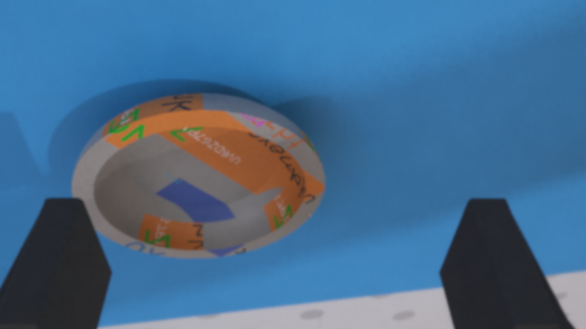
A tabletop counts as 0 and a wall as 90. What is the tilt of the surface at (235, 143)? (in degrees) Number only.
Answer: 0
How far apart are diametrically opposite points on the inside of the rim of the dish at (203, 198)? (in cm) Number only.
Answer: 5.4
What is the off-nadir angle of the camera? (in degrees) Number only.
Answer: 52
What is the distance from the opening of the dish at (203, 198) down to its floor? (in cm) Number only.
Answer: 1.1
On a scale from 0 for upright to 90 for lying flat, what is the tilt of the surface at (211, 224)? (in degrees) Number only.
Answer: 39
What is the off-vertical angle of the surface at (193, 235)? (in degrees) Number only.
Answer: 22
